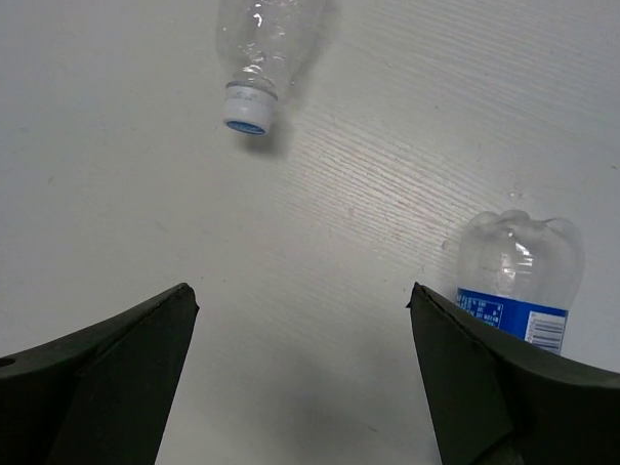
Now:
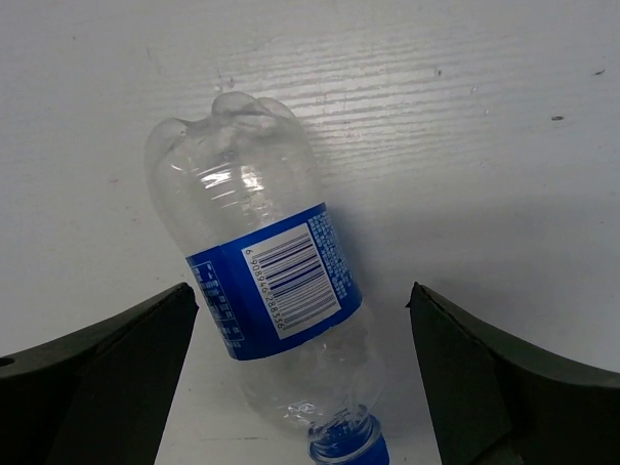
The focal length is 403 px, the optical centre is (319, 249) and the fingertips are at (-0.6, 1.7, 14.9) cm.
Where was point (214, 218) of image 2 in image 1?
[517, 283]
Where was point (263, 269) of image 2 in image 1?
[534, 330]
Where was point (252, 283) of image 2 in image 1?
[523, 334]
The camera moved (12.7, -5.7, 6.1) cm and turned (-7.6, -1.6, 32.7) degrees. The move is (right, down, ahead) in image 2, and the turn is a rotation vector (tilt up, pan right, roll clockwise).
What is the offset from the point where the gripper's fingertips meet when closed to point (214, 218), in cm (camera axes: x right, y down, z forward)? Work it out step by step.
Same point in image 1: (517, 283)
Lens distortion: small
Without the rotation = (517, 283) rotated by (7.6, 1.6, -32.7) degrees = (505, 113)
Disparity in x = 505 - 214 = 291 px
Pixels from centre = 505 - 319 = 186 px
Depth = (focal length · move right - pixels from centre · move ahead) / disparity = (403 · 12.7 - 186 · 6.1) / 291 = (5118.1 - 1134.6) / 291 = 3983.5 / 291 = 13.7 cm
Right of the camera = (x - centre x) · depth / focal length = (214 - 319) · 13.7 / 403 = -3.6 cm
Down from the camera = (y - centre y) · depth / focal length = (218 - 249) · 13.7 / 403 = -1.1 cm
From the fingertips = (right, down, depth) - fingertips = (-3.6, -1.1, 13.7) - (-0.6, 1.7, 14.9) = (-3.0, -2.8, -1.2) cm
Between the fingers? no
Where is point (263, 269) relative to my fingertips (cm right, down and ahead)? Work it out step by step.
Same point in image 1: (534, 330)
Lens distortion: small
Without the rotation = (534, 330) rotated by (7.6, 1.6, -32.7) degrees = (544, 146)
Disparity in x = 544 - 263 = 281 px
Pixels from centre = 544 - 319 = 225 px
Depth = (focal length · move right - pixels from centre · move ahead) / disparity = (403 · 12.7 - 225 · 6.1) / 281 = (5118.1 - 1372.5) / 281 = 3745.6 / 281 = 13.3 cm
Right of the camera = (x - centre x) · depth / focal length = (263 - 319) · 13.3 / 403 = -1.8 cm
Down from the camera = (y - centre y) · depth / focal length = (269 - 249) · 13.3 / 403 = 0.7 cm
From the fingertips = (right, down, depth) - fingertips = (-1.8, 0.7, 13.3) - (-0.6, 1.7, 14.9) = (-1.2, -1.0, -1.6) cm
Between the fingers? no
